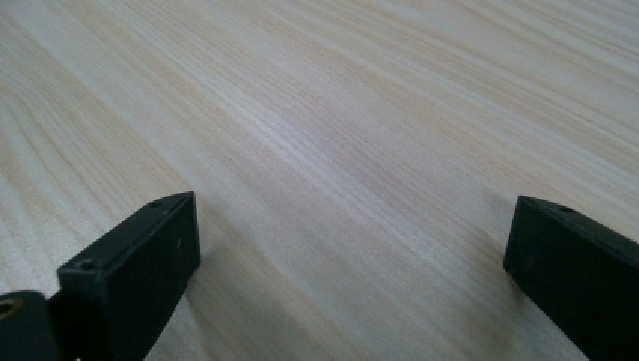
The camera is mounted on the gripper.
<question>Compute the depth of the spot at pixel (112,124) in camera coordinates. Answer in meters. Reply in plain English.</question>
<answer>It's roughly 0.122 meters from the lens.</answer>
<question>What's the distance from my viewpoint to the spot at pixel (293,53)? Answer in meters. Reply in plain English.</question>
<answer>It's about 0.138 meters away.</answer>
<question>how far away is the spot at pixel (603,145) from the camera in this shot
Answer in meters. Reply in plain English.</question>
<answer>Approximately 0.116 meters.</answer>
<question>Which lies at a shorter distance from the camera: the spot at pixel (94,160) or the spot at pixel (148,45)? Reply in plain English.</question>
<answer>The spot at pixel (94,160) is closest.</answer>
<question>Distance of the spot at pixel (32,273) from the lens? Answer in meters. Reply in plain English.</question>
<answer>The spot at pixel (32,273) sits about 0.097 meters away.</answer>
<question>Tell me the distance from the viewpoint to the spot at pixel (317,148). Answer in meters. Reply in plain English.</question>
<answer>About 0.116 meters.</answer>
